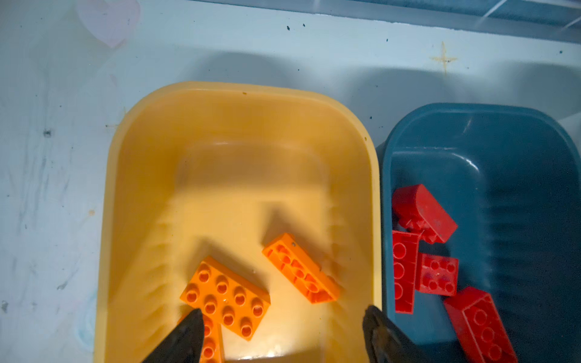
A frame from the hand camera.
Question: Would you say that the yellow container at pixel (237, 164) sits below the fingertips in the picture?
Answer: No.

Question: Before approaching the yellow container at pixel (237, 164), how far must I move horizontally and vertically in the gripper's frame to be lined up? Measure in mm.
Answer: Left: 40mm, then up: 29mm.

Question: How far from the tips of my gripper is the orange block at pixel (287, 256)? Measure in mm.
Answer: 72mm.

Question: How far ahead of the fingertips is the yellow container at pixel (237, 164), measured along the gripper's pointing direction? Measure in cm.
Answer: 11.8cm.

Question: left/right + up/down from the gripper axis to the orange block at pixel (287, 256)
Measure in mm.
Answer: Right: 5mm, then down: 27mm.

